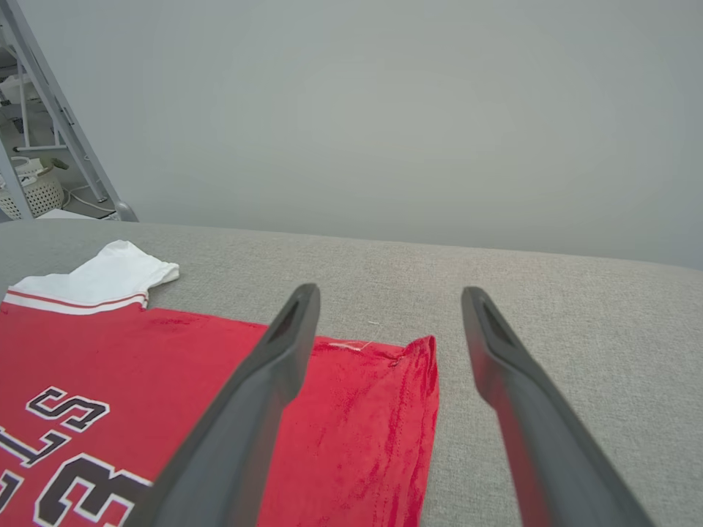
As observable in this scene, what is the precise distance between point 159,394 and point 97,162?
0.732 meters

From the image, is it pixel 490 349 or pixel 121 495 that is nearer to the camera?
pixel 490 349

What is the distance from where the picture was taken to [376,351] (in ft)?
0.934

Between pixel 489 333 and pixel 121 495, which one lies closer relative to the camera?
pixel 489 333

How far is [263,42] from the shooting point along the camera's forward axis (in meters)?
0.513

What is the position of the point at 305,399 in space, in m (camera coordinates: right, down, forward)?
(-0.032, 0.096, 0.258)

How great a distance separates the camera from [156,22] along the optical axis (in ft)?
1.799

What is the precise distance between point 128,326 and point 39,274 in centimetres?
18.5

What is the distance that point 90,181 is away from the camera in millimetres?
1420

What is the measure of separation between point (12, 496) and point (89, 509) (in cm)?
6.0

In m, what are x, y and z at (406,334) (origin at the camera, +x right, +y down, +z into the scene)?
(0.046, 0.060, 0.302)

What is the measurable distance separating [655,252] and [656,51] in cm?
28.3

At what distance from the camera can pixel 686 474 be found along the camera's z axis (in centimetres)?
19.6

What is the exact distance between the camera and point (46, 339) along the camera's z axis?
1.101ft

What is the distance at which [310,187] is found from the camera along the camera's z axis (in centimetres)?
63.8

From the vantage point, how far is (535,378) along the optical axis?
0.237 ft

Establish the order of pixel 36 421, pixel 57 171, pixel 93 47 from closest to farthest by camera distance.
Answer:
pixel 36 421, pixel 93 47, pixel 57 171

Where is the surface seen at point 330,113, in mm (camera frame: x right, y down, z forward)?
(-31, -226, 542)

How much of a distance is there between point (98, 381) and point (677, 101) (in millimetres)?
657

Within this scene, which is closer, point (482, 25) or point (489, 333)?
point (489, 333)

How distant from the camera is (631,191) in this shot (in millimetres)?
465

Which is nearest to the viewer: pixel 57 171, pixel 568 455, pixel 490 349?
pixel 568 455

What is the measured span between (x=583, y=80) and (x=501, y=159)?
0.434 feet
